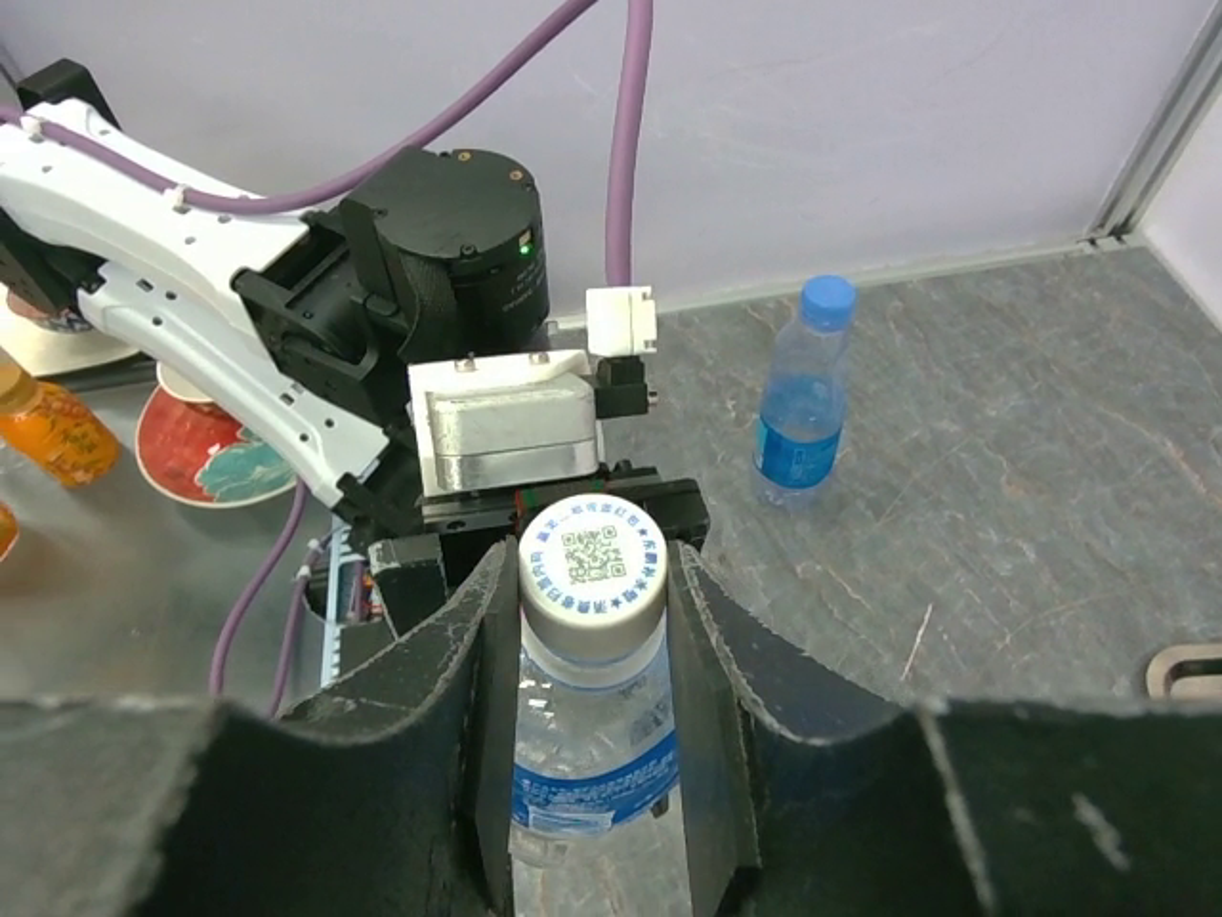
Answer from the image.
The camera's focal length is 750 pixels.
Sweeping across the picture rightward, which of the blue cap at x=825, y=298 or the white cap at x=594, y=558 gets touched last?
A. the white cap B. the blue cap
=> B.
To bring the blue cap at x=825, y=298 horizontally closer to the white cap at x=594, y=558, is moving it leftward in the image the wrong way?
A. yes B. no
=> B.
If they were exactly equal in size, which would fill less of the frame: the white cap at x=594, y=558 or the blue cap at x=825, y=298?
A. the blue cap B. the white cap
=> A.
Would it be correct to say the white cap at x=594, y=558 sits farther from the lens than the blue cap at x=825, y=298?
A. yes B. no
=> B.
